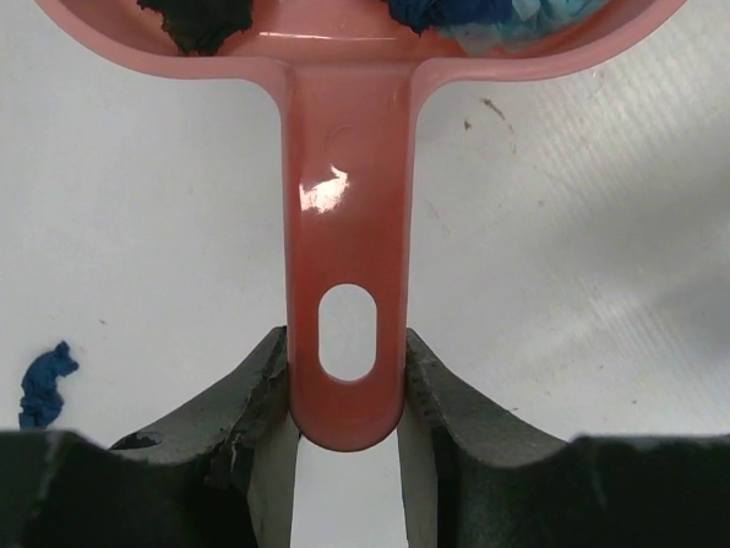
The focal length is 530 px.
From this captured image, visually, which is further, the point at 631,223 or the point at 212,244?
the point at 212,244

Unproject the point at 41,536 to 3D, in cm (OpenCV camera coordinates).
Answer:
(-1.9, 1.5, 3.0)

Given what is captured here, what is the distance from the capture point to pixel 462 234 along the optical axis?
12.66 inches

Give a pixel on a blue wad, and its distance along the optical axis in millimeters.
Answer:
(47,385), 431 millimeters

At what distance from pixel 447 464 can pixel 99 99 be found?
0.384m

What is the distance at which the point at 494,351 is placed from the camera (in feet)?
1.096

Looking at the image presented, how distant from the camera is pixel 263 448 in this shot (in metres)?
0.081

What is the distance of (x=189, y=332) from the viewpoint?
393 millimetres

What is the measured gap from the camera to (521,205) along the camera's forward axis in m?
0.309

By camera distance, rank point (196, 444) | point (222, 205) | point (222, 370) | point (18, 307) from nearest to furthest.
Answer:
1. point (196, 444)
2. point (222, 205)
3. point (222, 370)
4. point (18, 307)

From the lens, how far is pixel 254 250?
1.185ft

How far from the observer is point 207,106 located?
13.49 inches

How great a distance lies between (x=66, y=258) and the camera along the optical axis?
40.4 centimetres

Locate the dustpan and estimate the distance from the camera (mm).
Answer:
(343, 196), 109 mm

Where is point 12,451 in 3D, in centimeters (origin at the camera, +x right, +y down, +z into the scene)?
(-2.3, 1.1, 3.3)

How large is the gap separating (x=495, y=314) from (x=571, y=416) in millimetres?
80

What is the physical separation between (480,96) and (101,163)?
0.871 feet

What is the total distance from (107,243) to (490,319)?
281mm

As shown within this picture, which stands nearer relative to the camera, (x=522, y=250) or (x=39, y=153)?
(x=522, y=250)
